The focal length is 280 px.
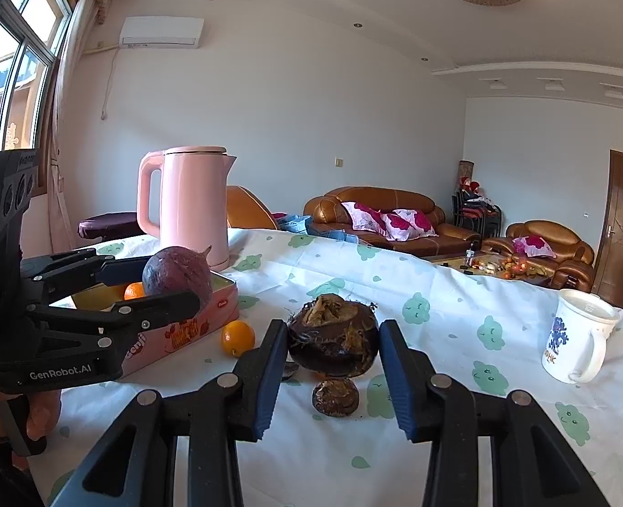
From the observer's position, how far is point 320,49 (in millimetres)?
2491

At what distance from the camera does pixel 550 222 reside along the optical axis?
8.670 ft

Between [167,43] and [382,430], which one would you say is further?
[167,43]

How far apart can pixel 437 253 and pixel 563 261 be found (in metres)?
1.680

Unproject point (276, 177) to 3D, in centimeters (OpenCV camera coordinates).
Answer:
(-35.3, -75.6, 271.2)

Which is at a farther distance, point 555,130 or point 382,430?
point 555,130

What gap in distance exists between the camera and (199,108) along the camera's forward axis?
2156mm

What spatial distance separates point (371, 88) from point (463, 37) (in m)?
1.381

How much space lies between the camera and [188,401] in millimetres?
72

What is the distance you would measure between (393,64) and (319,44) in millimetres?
1121

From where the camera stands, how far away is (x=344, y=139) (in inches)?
116.41

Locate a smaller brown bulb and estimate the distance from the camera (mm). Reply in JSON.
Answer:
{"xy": [335, 396], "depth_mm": 200}

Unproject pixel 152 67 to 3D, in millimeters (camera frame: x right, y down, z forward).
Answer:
(-1475, -1661, 1796)

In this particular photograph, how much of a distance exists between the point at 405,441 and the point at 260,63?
9.783 feet

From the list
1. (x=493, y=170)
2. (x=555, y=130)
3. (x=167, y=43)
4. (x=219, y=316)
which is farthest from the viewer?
(x=493, y=170)

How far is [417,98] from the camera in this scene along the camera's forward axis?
10.804ft

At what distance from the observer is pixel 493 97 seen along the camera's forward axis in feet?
10.903

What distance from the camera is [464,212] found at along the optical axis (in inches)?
140.83
